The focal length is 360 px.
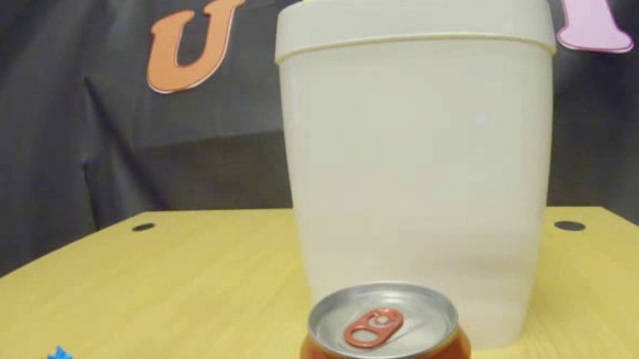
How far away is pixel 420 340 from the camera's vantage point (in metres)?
0.098

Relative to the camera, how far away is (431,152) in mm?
212

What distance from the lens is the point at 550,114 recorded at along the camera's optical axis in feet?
0.630

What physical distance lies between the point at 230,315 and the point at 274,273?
0.110 m

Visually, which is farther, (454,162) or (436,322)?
(454,162)

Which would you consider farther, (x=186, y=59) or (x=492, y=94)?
(x=186, y=59)

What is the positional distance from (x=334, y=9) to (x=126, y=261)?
21.11 inches

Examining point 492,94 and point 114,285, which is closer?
point 492,94

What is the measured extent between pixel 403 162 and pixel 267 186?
0.588 metres

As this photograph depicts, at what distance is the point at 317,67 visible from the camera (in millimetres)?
230

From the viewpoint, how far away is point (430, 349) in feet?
0.303

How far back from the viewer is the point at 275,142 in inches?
29.85

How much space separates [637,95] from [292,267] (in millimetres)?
735

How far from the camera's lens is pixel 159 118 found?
2.802ft

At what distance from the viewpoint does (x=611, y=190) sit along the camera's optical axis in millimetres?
530

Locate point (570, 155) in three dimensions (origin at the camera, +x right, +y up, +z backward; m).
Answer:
(0.476, 0.073, -0.555)

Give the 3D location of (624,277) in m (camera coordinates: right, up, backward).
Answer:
(0.334, -0.111, -0.265)

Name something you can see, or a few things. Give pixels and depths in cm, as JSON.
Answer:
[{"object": "white bin", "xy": [415, 159], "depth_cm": 21.7}]
